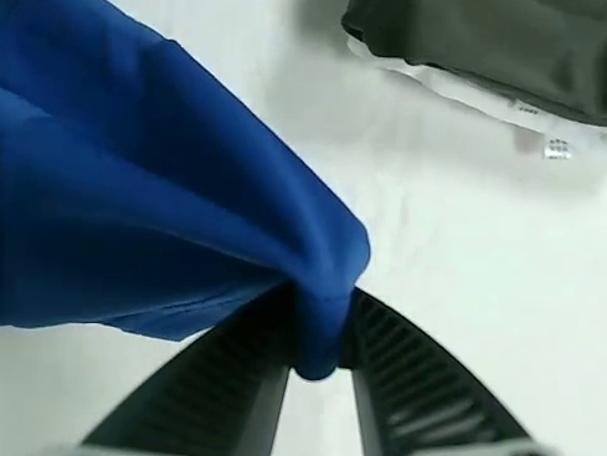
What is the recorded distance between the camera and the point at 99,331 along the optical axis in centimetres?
21.4

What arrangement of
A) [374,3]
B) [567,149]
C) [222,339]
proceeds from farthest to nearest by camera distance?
[567,149]
[374,3]
[222,339]

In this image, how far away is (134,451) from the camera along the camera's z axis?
8.2 centimetres

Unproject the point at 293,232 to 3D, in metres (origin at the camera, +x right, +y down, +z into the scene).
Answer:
(-0.002, 0.001, 0.130)

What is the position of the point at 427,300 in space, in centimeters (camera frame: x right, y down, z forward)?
(5.3, 3.1, 23.6)

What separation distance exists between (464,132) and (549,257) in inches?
2.73

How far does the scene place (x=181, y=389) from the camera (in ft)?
0.318

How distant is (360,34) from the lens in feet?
0.663

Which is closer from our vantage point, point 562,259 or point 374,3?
point 374,3

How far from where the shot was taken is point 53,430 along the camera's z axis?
0.208 m

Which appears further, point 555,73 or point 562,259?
point 562,259

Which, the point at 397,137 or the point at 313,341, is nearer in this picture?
the point at 313,341

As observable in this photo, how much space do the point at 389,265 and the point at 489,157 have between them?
0.069m

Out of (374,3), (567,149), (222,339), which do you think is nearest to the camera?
(222,339)

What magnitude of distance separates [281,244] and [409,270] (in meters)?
0.117

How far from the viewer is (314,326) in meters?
0.125

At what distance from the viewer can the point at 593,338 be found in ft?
0.816

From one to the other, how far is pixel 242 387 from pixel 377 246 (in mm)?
143

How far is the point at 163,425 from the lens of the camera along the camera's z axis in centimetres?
8.8

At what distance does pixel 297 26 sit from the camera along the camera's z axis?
0.237m

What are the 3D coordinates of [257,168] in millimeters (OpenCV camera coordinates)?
(-11, -14, 134)

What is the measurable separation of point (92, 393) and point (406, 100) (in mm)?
170

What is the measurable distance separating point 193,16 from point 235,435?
188mm
